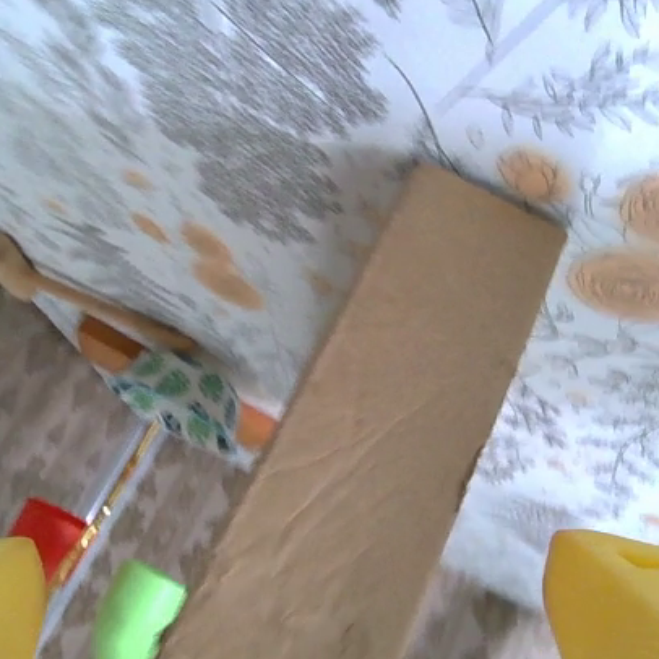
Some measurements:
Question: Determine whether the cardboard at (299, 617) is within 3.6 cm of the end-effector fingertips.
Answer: No.

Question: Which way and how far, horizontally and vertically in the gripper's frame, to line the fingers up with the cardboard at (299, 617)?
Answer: Right by 0.2 cm / down by 5.3 cm.

